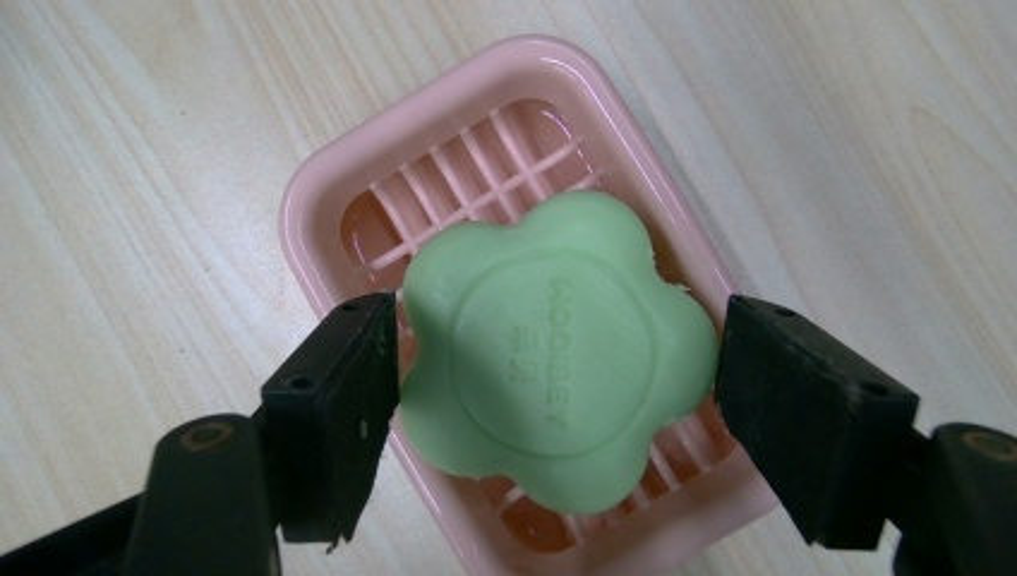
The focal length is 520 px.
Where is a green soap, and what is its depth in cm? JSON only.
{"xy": [567, 361], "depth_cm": 9.6}
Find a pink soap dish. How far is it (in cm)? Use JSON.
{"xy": [514, 133], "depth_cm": 12.9}
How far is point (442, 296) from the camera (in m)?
0.098
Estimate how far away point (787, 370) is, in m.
0.078
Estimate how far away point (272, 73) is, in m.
0.155
